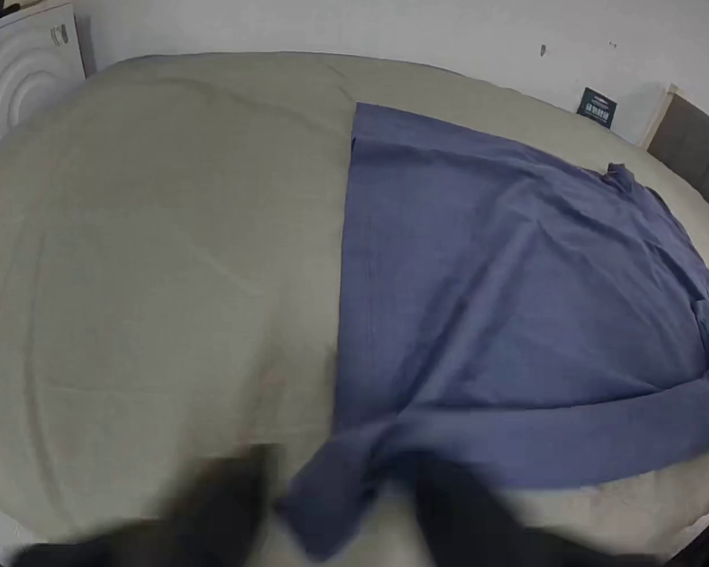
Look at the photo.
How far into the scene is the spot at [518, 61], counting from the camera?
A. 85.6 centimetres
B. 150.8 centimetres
A. 85.6 centimetres
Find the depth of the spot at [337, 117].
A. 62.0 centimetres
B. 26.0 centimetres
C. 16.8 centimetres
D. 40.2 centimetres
D. 40.2 centimetres
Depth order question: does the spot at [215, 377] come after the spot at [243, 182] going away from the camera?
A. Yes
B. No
B. No
